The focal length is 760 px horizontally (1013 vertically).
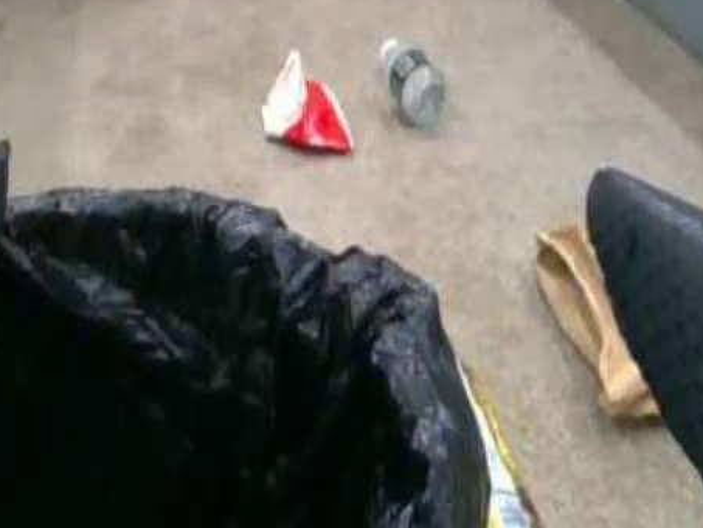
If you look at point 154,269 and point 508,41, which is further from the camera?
point 508,41

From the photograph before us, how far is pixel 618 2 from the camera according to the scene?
131.8cm

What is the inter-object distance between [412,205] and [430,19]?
47.0 cm

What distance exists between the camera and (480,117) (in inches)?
40.72

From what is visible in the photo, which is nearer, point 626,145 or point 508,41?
point 626,145

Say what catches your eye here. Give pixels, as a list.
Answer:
- black liner [224, 410]

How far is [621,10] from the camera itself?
1.296 m

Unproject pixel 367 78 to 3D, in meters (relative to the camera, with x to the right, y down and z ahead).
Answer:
(0.021, -0.205, 1.115)

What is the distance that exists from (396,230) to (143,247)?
53.2 centimetres

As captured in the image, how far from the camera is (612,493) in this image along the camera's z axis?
615mm

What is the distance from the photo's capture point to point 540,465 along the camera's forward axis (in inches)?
24.78

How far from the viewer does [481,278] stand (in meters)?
0.794

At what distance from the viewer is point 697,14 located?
3.685 feet

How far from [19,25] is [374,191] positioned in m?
0.735

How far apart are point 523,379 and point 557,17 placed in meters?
0.719

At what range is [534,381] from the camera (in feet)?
2.280

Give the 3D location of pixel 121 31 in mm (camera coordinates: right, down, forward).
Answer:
(-390, -296, 1231)

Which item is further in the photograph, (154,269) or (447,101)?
(447,101)
